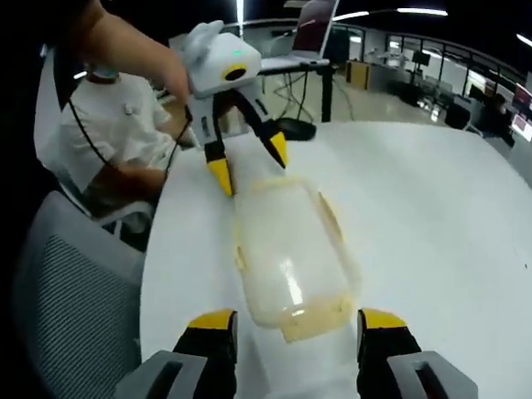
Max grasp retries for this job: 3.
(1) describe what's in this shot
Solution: A clear plastic container with yellowish edge clips sits on a white table in an office, with a yellow-tipped hand-held gripper beside it and another gripper's jaws in the foreground.
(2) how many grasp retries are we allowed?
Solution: We're allowed up to 3 grasp retries.
(3) What distance is the yellow latch at 315,319 from the camera at? Don't use digits.
Solution: Sixteen centimetres.
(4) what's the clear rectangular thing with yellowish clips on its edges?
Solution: a plastic food container
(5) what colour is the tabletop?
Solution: white
